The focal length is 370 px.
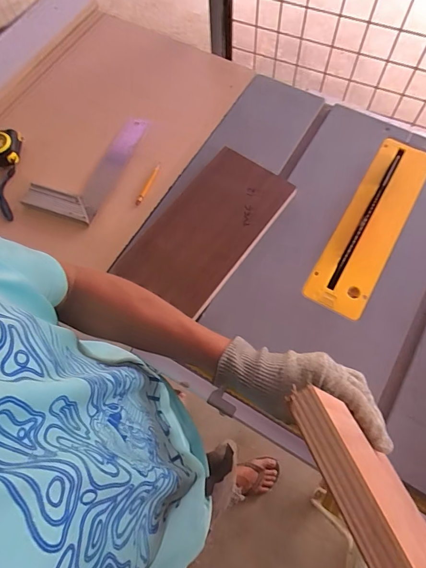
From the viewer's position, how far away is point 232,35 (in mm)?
830

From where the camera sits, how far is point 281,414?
1.185 feet

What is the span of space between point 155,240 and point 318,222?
27.7 centimetres

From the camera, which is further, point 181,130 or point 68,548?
point 181,130

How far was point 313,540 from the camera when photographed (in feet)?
3.80

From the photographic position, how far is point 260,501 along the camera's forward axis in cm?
123.4

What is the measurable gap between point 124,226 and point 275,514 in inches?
43.03

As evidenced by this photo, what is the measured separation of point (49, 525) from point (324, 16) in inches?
34.10

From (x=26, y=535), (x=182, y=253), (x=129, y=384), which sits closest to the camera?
(x=26, y=535)

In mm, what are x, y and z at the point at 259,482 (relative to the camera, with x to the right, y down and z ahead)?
(151, 648, 1200)

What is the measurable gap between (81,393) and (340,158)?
23.23 inches

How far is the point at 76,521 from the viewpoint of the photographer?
8.90 inches

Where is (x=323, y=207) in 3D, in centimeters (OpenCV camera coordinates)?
(19.1, -13.2, 63.3)

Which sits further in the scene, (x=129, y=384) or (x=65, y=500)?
(x=129, y=384)

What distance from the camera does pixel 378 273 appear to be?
0.58 meters

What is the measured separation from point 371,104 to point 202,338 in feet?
2.32

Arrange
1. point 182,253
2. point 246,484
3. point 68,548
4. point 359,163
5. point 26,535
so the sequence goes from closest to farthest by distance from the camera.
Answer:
point 26,535
point 68,548
point 182,253
point 359,163
point 246,484

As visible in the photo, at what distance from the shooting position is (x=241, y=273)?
59.0 centimetres

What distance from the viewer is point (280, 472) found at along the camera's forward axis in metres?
1.25

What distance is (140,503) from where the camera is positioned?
12.14 inches

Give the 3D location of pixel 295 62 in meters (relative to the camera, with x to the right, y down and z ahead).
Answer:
(0.184, -0.491, 0.815)

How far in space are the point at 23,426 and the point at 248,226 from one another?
444 mm
